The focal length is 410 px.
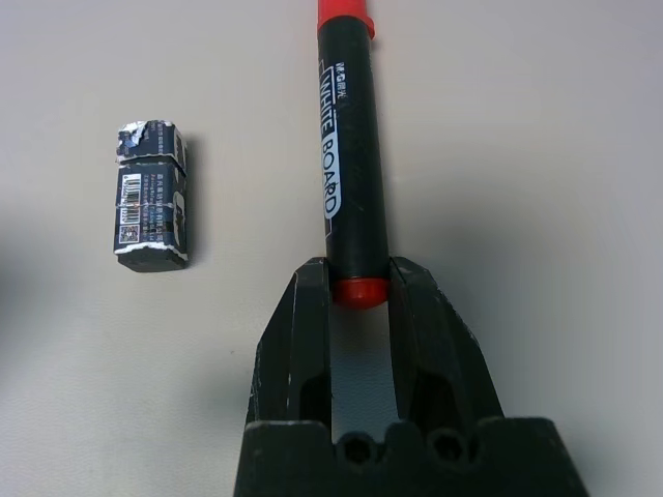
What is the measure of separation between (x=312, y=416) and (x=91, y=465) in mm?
81

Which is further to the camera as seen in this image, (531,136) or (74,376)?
(531,136)

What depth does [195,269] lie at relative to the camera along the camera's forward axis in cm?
13.4

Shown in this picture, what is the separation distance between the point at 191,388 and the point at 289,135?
9.2cm

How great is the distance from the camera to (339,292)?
0.388 feet

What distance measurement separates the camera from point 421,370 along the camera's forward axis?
0.260ft

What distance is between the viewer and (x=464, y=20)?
170mm

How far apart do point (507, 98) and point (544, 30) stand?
0.040 m

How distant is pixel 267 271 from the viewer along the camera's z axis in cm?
13.4

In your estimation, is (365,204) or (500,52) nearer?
(365,204)

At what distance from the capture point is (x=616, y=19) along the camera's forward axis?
0.169 m

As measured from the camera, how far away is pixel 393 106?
0.157 m

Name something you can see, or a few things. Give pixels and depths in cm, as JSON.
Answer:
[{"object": "red marker", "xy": [348, 155], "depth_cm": 12.8}]

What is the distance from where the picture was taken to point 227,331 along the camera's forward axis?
5.01 inches

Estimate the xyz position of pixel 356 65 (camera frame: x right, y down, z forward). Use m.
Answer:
(0.011, -0.063, 0.142)

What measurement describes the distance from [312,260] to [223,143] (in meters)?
0.062

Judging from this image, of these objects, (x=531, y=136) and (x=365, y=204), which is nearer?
(x=365, y=204)

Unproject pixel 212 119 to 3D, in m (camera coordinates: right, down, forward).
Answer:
(-0.042, -0.048, 0.152)
